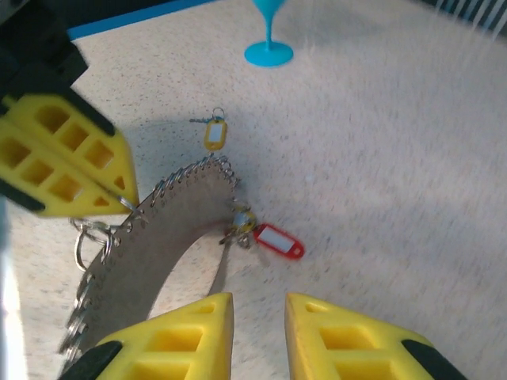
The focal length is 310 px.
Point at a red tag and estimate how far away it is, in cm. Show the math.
Position in the image: (270, 237)
Endpoints: (255, 229), (304, 254)
Size in pixels = √((304 - 255)² + (254 - 229)²) = 55 px
Actual size ≈ 4.9 cm
Depth = focal length × actual size / size in pixels = 310 × 4.9 / 55 = 27.6 cm
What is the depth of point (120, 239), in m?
0.139
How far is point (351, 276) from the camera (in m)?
0.258
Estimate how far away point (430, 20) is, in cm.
52.0
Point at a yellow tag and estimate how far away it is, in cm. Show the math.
Position in the image: (217, 127)
Endpoints: (206, 133), (225, 136)
Size in pixels = √((225 - 206)² + (136 - 133)²) = 19 px
Actual size ≈ 2.3 cm
Depth = focal length × actual size / size in pixels = 310 × 2.3 / 19 = 37.5 cm
